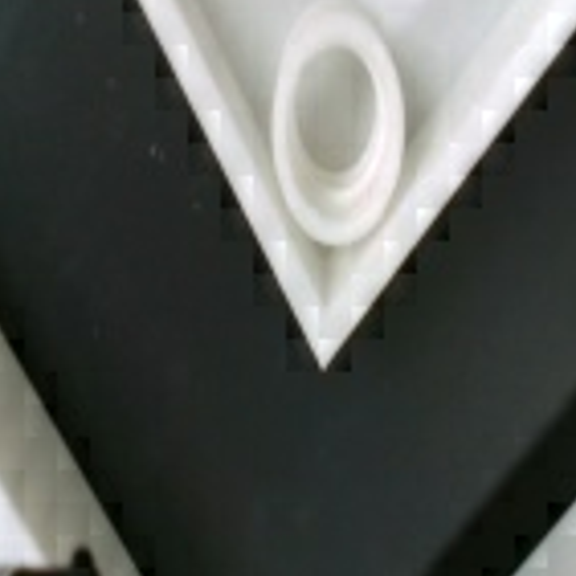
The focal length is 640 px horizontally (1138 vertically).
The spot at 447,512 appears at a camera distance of 20.2 cm.
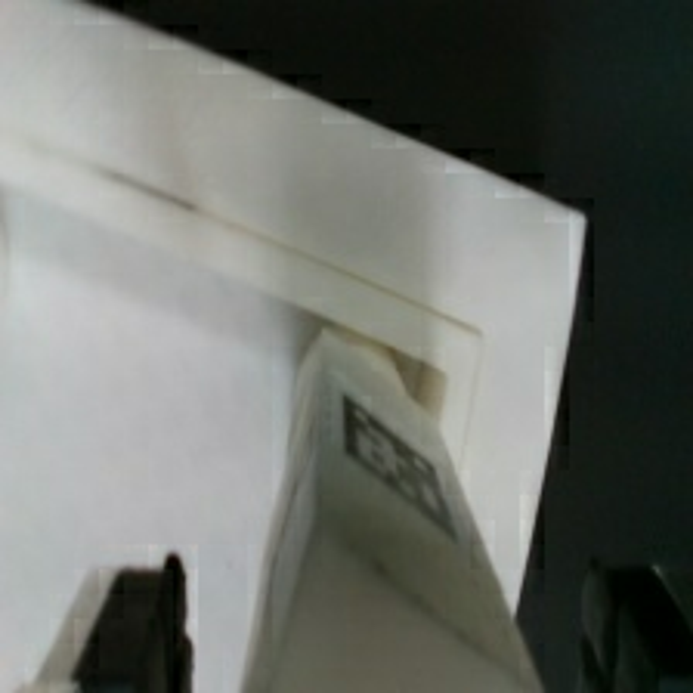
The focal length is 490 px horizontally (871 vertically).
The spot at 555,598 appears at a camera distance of 16.4 cm.
